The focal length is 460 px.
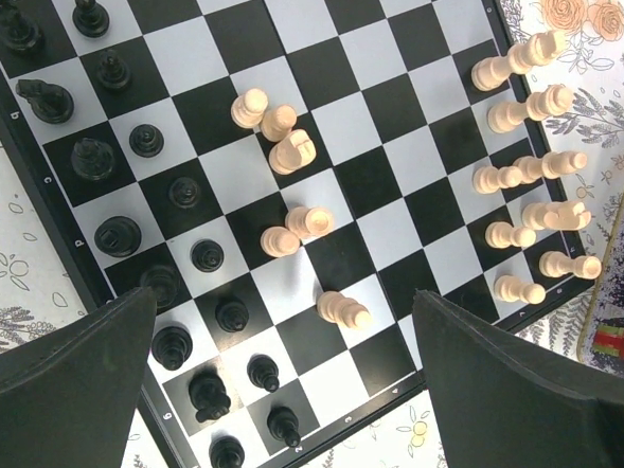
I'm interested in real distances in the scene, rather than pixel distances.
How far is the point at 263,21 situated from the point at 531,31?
187mm

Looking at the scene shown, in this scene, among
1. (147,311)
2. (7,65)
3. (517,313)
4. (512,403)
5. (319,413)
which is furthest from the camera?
(517,313)

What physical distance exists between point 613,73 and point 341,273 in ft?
0.830

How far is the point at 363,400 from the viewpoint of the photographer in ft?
0.833

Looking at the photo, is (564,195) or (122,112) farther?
(564,195)

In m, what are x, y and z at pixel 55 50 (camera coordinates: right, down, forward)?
(-0.118, -0.084, 0.204)

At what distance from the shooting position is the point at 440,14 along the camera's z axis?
0.875ft

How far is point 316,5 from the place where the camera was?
0.798 feet

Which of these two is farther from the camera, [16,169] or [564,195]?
[564,195]

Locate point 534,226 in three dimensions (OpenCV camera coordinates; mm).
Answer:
(134, -5, 280)

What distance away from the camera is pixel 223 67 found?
0.747 ft

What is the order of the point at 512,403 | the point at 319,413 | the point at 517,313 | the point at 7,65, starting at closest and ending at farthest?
1. the point at 512,403
2. the point at 7,65
3. the point at 319,413
4. the point at 517,313

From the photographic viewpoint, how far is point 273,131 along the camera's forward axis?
22.3 centimetres

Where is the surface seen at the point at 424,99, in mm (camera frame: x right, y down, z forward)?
(64, -77, 264)

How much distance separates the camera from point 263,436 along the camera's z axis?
23.6cm

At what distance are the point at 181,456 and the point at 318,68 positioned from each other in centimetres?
21.2

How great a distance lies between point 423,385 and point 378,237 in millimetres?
92

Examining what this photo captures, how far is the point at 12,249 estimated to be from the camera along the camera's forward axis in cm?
21.3

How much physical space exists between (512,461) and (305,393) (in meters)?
0.169

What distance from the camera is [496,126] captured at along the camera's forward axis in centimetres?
27.5

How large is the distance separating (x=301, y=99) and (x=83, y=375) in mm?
183

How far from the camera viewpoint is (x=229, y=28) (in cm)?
22.9

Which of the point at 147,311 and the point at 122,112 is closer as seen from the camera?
the point at 147,311
